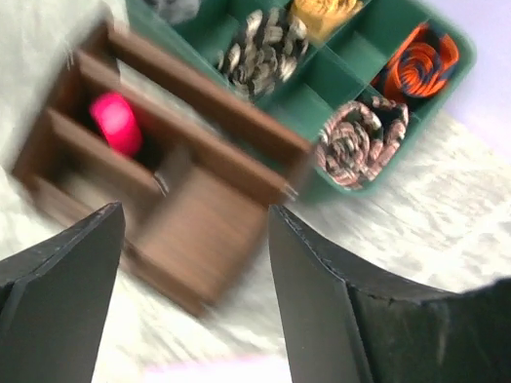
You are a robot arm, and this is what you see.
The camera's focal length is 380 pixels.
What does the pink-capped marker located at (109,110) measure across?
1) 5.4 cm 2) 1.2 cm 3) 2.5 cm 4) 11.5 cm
3
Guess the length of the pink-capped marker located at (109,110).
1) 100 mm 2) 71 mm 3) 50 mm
3
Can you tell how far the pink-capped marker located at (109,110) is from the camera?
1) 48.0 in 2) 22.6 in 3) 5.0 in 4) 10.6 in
4
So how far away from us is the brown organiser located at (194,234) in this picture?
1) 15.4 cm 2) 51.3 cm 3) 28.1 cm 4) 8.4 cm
3
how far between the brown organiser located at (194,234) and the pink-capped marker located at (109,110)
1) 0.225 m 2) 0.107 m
2
